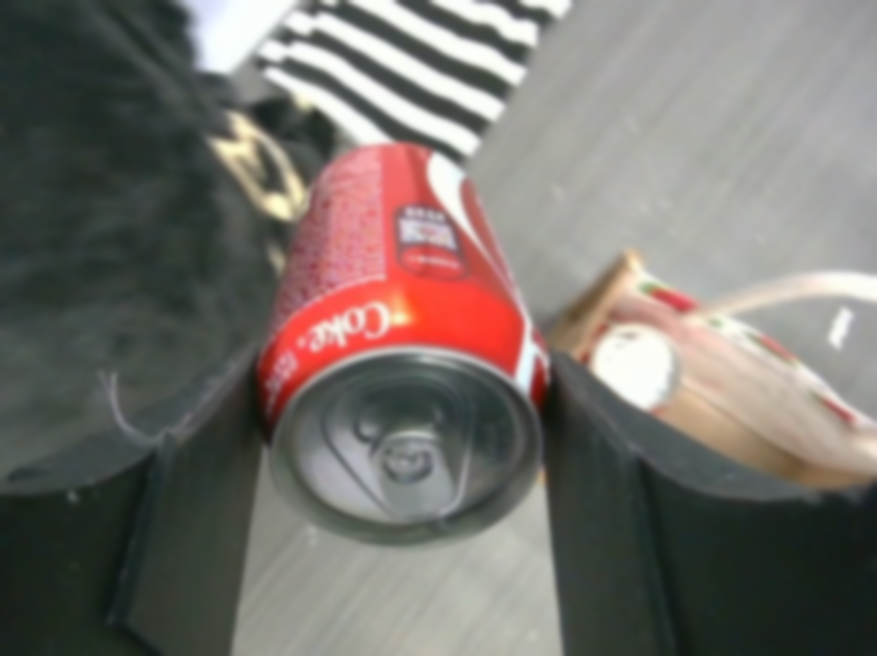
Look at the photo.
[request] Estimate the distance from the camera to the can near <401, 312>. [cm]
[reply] 11.2cm.
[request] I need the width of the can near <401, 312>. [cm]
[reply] 5.9cm.
